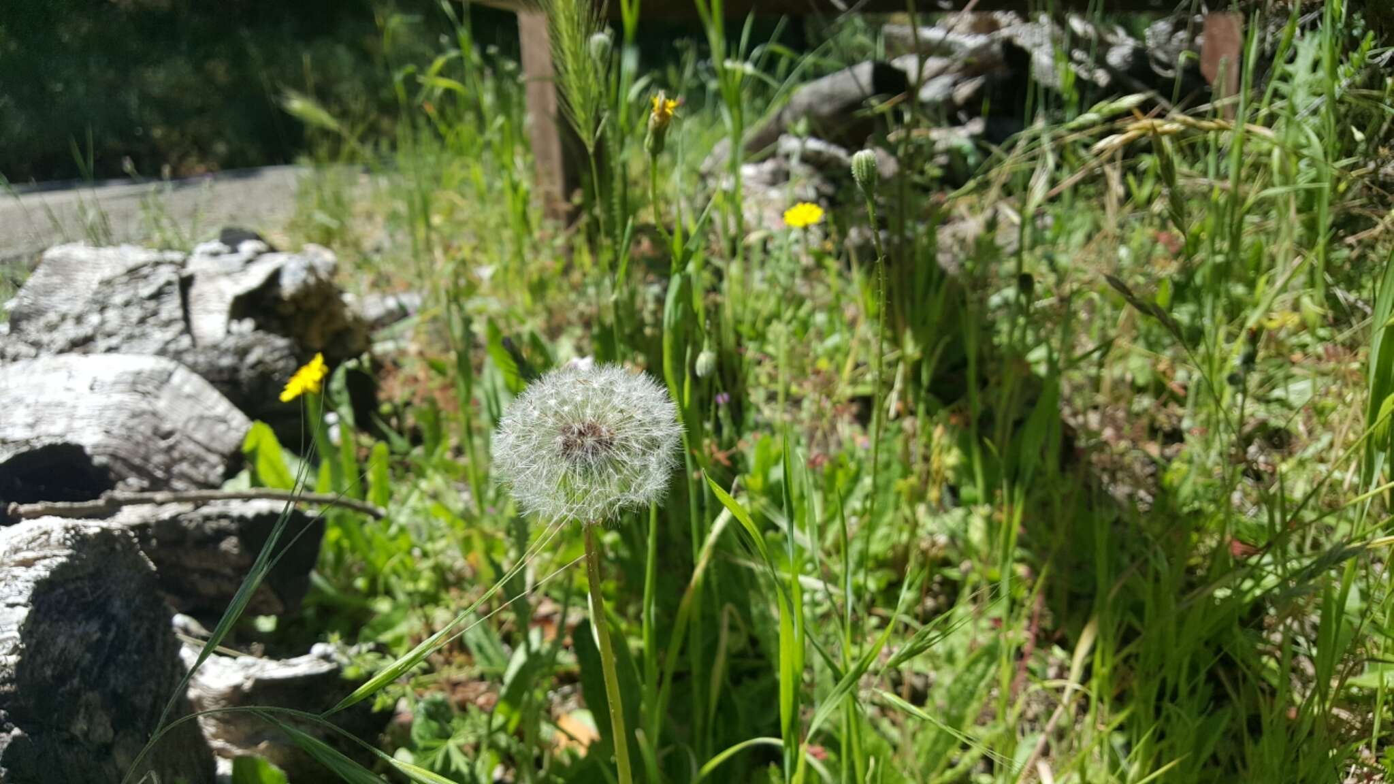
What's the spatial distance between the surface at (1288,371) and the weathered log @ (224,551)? Approximately 0.531m
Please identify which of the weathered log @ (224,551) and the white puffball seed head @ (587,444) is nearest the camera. The white puffball seed head
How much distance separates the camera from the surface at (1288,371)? Approximately 0.575m
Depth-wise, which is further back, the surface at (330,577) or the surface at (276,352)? The surface at (276,352)
